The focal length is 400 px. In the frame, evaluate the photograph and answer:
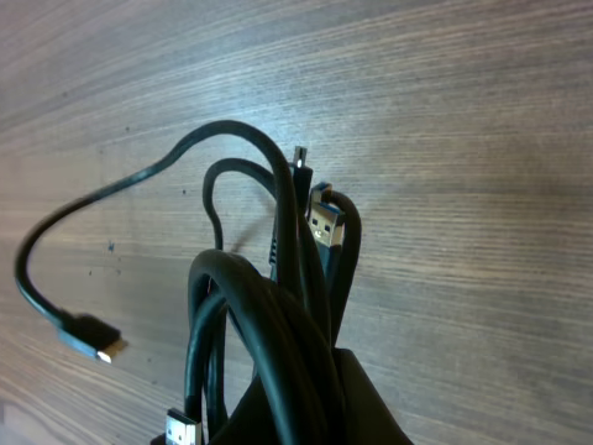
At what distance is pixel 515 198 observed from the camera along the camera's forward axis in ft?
0.647

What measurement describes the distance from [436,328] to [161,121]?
0.263 meters

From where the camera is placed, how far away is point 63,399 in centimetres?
48.0

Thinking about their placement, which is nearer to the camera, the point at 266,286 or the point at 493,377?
the point at 266,286

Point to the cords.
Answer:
(283,308)

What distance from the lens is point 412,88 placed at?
0.220 metres

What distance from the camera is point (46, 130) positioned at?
0.434 m

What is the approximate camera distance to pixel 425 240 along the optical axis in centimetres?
22.5

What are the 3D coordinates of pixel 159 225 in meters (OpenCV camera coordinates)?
(-0.116, 0.003, 0.349)

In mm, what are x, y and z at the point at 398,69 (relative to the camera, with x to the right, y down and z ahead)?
(58, -86, 223)

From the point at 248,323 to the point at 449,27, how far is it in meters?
0.201

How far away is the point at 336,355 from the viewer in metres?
0.086

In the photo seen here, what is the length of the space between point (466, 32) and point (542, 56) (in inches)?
1.55

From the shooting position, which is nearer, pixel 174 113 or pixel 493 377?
pixel 493 377

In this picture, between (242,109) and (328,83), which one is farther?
(242,109)

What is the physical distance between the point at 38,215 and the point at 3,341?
0.715ft

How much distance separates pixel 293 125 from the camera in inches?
10.44

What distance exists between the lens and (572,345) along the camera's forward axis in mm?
190
